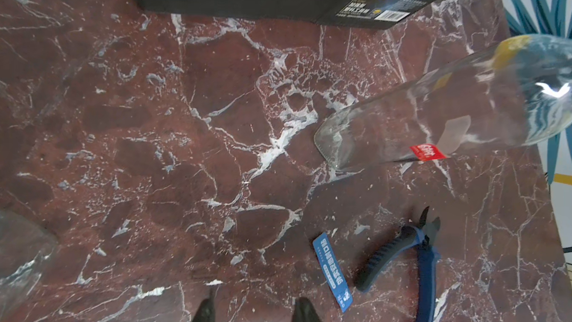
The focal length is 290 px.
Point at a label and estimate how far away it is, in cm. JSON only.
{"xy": [330, 268], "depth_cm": 31.6}
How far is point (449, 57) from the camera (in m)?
0.47
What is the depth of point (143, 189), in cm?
25.2
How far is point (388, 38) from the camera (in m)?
0.41
